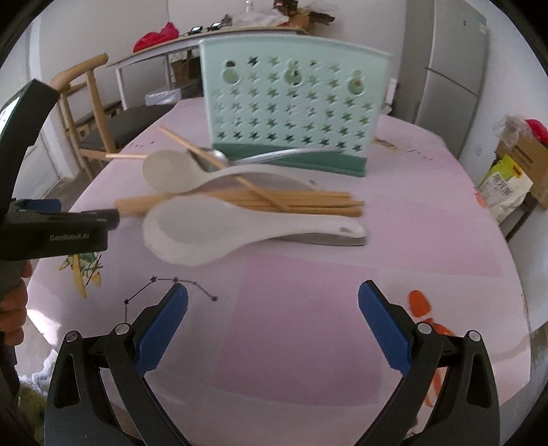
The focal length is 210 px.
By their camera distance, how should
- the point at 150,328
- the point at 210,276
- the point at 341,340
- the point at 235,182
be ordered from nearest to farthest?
the point at 150,328, the point at 341,340, the point at 210,276, the point at 235,182

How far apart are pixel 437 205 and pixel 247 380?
26.5cm

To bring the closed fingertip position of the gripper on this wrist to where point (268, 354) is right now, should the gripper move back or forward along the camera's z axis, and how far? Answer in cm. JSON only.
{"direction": "back", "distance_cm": 2.6}

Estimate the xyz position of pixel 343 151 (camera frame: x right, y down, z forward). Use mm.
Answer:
(77, -81, 207)

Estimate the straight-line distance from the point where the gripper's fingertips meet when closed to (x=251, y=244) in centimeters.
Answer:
3.9

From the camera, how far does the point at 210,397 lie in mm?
83

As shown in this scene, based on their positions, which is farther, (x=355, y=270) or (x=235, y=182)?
(x=235, y=182)

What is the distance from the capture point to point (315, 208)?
0.587ft

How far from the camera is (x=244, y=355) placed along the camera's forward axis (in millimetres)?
102

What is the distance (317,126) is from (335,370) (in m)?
0.205

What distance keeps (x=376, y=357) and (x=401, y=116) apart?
80.53 inches

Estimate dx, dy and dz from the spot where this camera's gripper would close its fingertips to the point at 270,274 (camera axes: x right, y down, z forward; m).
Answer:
(-0.002, -0.004, 0.010)

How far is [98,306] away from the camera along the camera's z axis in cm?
10.9

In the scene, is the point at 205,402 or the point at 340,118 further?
the point at 340,118

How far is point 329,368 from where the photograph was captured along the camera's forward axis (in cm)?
9.7

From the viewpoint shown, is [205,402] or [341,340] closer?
[205,402]

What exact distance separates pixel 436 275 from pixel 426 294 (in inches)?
1.03

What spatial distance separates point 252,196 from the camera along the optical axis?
0.601ft

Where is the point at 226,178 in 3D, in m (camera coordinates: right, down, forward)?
(-0.045, -0.049, 0.205)

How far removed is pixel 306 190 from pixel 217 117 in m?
0.121

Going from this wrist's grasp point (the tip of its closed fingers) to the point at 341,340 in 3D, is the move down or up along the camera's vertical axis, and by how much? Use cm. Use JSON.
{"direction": "down", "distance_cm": 3.2}

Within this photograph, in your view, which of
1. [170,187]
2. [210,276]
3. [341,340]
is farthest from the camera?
[170,187]

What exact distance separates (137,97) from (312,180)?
2237 millimetres

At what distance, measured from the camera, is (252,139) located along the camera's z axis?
21.2 centimetres

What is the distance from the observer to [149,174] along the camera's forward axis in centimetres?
16.7

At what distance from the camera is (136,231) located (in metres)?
0.160

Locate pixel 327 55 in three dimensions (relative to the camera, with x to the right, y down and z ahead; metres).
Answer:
(0.049, -0.149, 0.135)
